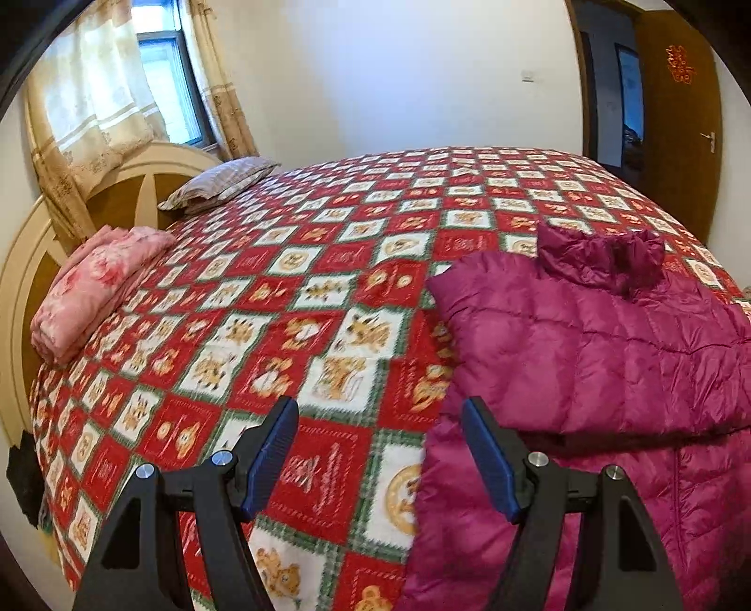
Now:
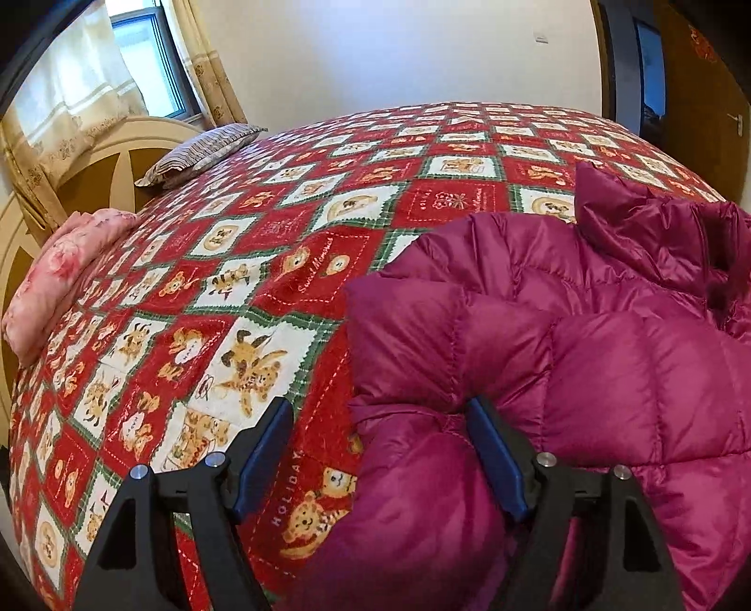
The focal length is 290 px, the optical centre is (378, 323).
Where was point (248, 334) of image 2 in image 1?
[358, 318]
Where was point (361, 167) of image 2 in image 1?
[395, 215]
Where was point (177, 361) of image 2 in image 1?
[299, 337]
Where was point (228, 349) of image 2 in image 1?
[348, 326]
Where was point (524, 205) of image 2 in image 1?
[508, 246]
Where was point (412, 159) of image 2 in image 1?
[432, 211]
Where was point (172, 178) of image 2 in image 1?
[196, 205]
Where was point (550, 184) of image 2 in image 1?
[525, 230]
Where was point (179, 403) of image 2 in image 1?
[316, 358]
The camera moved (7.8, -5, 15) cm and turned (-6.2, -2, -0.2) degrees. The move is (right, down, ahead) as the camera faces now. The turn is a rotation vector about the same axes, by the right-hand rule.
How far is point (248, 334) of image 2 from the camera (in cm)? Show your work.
Same point in image 1: (358, 318)
Lens distortion: too large to triangulate
Depth by eye ≈ 18.1 cm
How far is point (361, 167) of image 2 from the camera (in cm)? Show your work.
Same point in image 1: (395, 215)
Lens distortion: too large to triangulate
Depth by eye ≈ 36.8 cm
